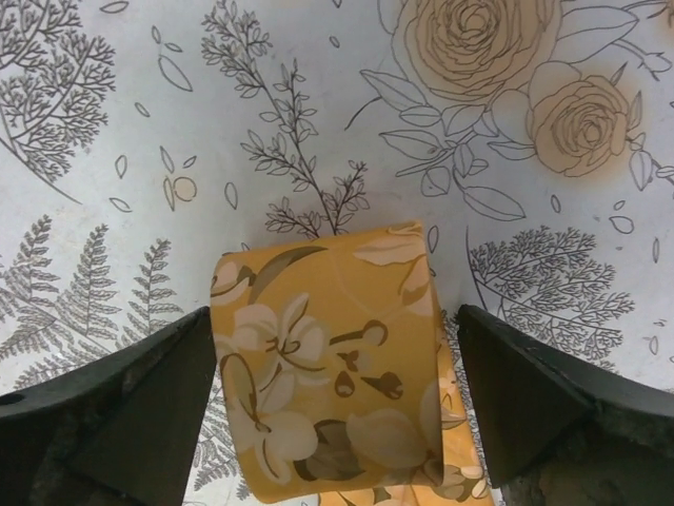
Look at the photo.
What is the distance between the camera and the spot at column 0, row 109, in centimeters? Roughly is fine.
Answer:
Close to 13cm.
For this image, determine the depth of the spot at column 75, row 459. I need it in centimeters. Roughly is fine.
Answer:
Approximately 7cm.
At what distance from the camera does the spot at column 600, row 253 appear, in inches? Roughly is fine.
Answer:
6in or so.
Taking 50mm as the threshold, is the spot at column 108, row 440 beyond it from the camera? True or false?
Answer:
true
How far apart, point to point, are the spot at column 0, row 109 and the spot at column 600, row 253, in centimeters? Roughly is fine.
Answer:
Around 18cm, point to point.
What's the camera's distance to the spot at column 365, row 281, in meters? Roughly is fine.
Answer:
Depth: 0.11m.
